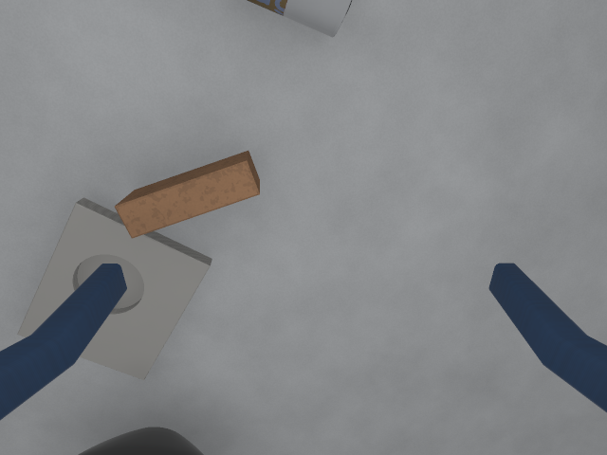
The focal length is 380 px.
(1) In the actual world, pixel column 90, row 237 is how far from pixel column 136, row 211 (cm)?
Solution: 3.9
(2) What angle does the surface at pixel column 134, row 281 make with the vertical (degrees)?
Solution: 90
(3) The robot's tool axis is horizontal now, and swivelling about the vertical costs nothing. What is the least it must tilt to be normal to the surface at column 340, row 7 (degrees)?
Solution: 68
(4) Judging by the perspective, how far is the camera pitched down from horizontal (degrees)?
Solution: 69
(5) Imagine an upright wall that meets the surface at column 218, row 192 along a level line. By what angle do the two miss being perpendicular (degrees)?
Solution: 0
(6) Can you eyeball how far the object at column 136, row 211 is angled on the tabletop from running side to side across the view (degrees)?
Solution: 18
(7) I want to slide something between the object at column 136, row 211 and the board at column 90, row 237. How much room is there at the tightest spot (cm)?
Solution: 0.5
